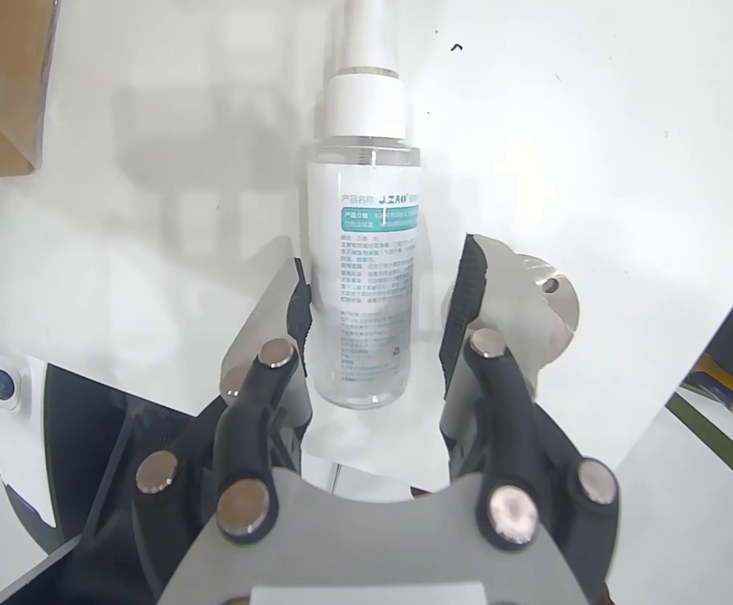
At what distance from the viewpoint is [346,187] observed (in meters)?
0.099

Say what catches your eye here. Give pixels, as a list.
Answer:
- clear spray bottle (365, 245)

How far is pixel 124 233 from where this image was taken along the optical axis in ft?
0.516

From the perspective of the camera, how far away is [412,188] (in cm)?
10.4

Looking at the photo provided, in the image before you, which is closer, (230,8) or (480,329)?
(480,329)

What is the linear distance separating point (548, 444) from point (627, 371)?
0.132m

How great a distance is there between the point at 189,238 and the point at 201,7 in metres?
0.090

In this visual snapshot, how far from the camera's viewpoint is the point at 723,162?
0.419 feet

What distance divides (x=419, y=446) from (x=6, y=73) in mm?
235

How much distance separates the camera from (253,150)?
14.0cm

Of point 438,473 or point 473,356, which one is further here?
point 438,473

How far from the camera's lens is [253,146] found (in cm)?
13.9

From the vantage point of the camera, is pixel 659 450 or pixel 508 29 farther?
pixel 659 450

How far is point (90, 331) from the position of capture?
0.177 m

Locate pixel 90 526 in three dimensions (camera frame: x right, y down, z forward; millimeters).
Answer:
(-459, 372, 611)

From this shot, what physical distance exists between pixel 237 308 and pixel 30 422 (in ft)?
2.042

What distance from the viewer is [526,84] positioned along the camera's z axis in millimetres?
123

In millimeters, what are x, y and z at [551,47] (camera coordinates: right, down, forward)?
(69, -96, 117)
